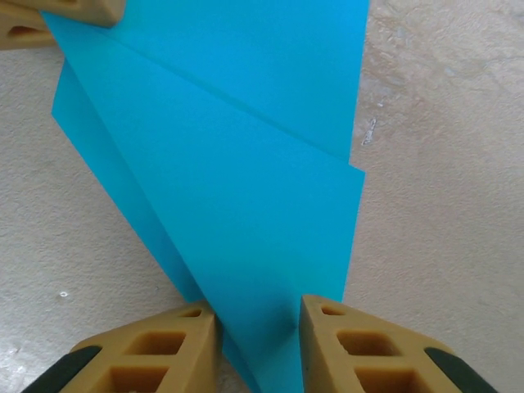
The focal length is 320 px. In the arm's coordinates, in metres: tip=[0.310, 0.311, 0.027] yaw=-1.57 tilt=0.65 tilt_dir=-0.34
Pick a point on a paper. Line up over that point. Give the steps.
Paper: pixel (255, 206)
Spot straight below the gripper: (262, 310)
Gap right in the picture ~ -0.003 m
Gap up in the picture ~ 0.030 m
Picture right, in the arm's axes = (cos(yaw), sin(yaw)) = (cos(-1.57), sin(-1.57)) = (0.001, -1.000)
Picture up, in the arm's axes = (-sin(yaw), cos(yaw)) = (1.000, 0.001)
Move = gap right * picture right + gap up * picture up = -0.003 * (0.001, -1.000) + 0.030 * (1.000, 0.001) = (0.030, 0.003) m
Goal = tip + move = (0.310, 0.311) + (0.030, 0.003) = (0.340, 0.314) m
Distance to move = sqrt(0.030**2 + 0.003**2) = 0.030 m
Lined up already (within 0.02 m)? 0.030 >= 0.02, so no
